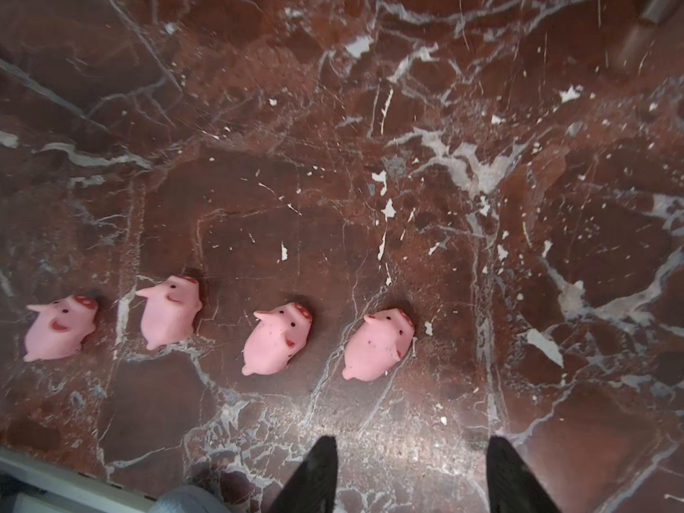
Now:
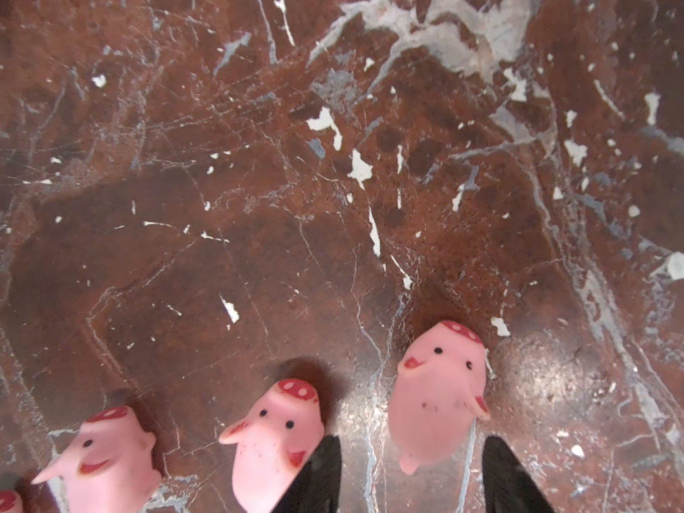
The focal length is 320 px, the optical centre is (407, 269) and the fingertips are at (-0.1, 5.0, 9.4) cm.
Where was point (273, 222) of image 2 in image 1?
[330, 216]
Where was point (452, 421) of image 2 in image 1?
[381, 356]
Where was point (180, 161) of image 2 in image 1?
[296, 161]
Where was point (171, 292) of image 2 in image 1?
[254, 227]
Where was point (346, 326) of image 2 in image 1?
[344, 290]
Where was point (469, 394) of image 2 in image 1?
[394, 347]
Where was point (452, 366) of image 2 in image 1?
[392, 328]
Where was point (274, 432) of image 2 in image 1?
[283, 323]
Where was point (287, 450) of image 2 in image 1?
[286, 337]
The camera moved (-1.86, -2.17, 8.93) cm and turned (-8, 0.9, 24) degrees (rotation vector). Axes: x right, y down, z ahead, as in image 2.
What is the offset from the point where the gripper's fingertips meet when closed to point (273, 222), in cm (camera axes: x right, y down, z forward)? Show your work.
Match in image 1: (330, 216)
Lens distortion: small, but non-square pixels can throw off triangulation
Depth by eye: about 13.8 cm
Right of the camera = (x - centre x) * depth / focal length = (273 - 407) * 13.8 / 320 = -5.8 cm
Down from the camera = (y - centre y) * depth / focal length = (222 - 269) * 13.8 / 320 = -2.0 cm
Offset = (right, down, depth) - fingertips = (-5.8, -2.0, 13.8) - (-0.1, 5.0, 9.4) = (-5.7, -7.0, 4.4) cm
Is that point where the fingertips would close? no
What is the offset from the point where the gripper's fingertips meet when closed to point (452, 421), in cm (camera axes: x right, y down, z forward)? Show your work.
Match in image 1: (381, 356)
Lens distortion: small
Without the rotation = (381, 356) rotated by (8, -0.9, -24) degrees = (404, 315)
Shift in y = 315 - 421 = -106 px
Pixels from centre = 315 - 269 = 46 px
Depth = (focal length * move down - pixels from centre * move ahead) / shift = (320 * (-2.17) - 46 * 8.93) / (-106) = (-694.4 - 410.78) / (-106) = -1105.18 / (-106) = 10.4 cm
Right of the camera: about 1.5 cm
Down from the camera: about 4.6 cm
Offset = (right, down, depth) - fingertips = (1.5, 4.6, 10.4) - (-0.1, 5.0, 9.4) = (1.6, -0.4, 1.0) cm
Is that point where the fingertips would close? maybe
